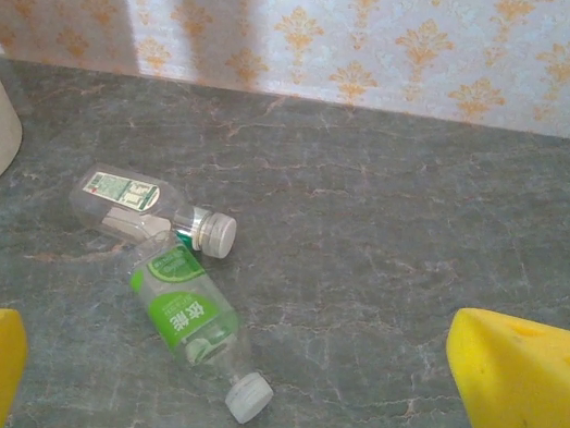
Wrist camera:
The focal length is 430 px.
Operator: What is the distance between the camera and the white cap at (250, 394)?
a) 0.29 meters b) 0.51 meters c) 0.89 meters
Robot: a
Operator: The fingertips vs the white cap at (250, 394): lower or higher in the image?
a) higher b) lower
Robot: a
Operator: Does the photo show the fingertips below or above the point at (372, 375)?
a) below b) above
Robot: b
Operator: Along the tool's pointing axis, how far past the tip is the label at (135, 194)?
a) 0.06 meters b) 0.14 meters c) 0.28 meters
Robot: c
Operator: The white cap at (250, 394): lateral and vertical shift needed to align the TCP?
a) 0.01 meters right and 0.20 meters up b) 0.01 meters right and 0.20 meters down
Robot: b
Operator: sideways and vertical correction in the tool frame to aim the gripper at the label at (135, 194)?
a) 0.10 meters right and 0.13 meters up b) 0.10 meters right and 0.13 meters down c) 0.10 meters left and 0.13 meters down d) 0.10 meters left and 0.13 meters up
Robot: c
